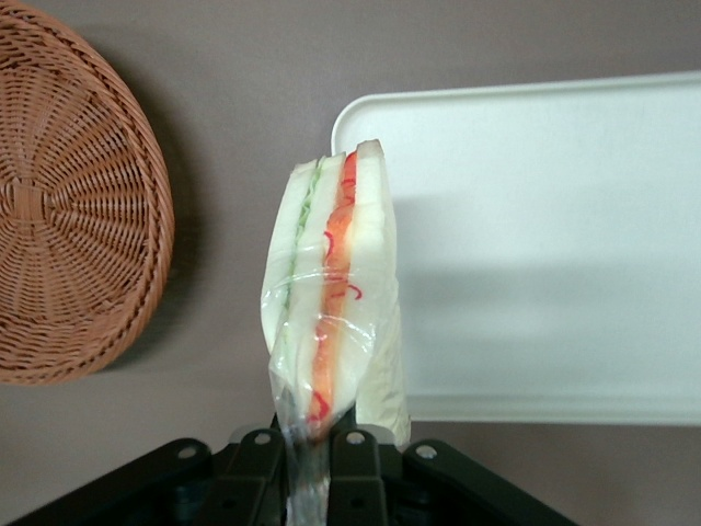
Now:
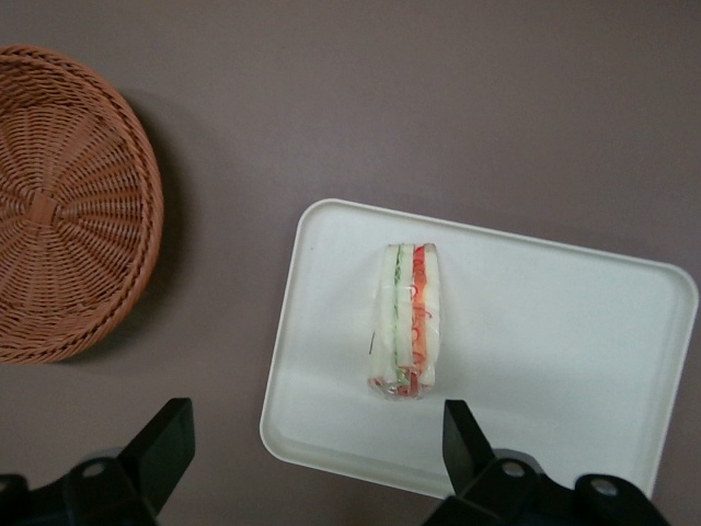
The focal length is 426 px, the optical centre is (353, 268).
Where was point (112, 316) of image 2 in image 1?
[143, 304]
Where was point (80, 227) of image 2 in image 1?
[77, 212]
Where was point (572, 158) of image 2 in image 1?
out of view
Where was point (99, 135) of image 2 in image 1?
[62, 94]
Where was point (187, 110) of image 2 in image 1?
[157, 34]
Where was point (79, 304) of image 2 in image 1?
[104, 301]
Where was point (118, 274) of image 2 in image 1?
[137, 256]
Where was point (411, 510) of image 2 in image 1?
[538, 440]
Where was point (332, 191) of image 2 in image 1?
[361, 88]
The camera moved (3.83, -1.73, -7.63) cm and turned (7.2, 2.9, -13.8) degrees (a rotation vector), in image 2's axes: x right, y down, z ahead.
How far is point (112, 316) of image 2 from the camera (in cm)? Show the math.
Same point in image 1: (143, 304)
Lens distortion: small
Without the rotation = (143, 304) rotated by (-7.2, -2.9, 13.8) degrees = (104, 304)
Disparity in y = 304 - 316 = -12 px
Pixels from centre = 304 - 268 = 36 px
Depth = (focal length × move down - pixels from centre × move ahead) / disparity = (426 × (-1.73) - 36 × (-7.63)) / (-12) = (-736.98 - (-274.68)) / (-12) = -462.3 / (-12) = 38.5 cm
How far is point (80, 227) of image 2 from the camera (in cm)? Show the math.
Same point in image 1: (77, 212)
Lens distortion: small
Without the rotation = (77, 212) rotated by (-7.2, -2.9, 13.8) degrees = (67, 197)
Disparity in y = 197 - 227 = -30 px
Pixels from centre = 197 - 268 = -71 px
Depth = (focal length × move down - pixels from centre × move ahead) / disparity = (426 × (-1.73) - (-71) × (-7.63)) / (-30) = (-736.98 - 541.73) / (-30) = -1278.71 / (-30) = 42.6 cm
